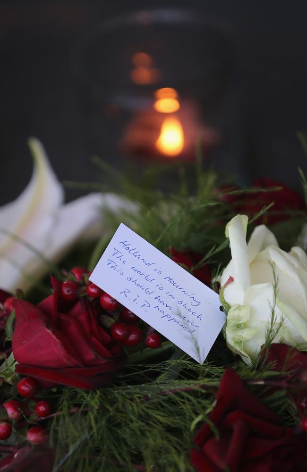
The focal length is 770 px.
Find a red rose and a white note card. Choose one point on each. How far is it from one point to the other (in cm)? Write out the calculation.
Red rose: at (63, 343), depth ≈ 43.9 cm
White note card: at (159, 293), depth ≈ 46.9 cm
Offset in the image plane ≈ 6.1 cm
Depth offset = 46.9 - 43.9 = 3.0 cm
Total distance = √(offset in the image plane² + depth offset²) = √(6.1² + 3.0²) = 6.8 cm
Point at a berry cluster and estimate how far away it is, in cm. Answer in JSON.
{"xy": [109, 306], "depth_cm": 46.5}
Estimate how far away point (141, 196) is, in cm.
68.6
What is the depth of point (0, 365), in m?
0.487
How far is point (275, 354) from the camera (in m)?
0.442
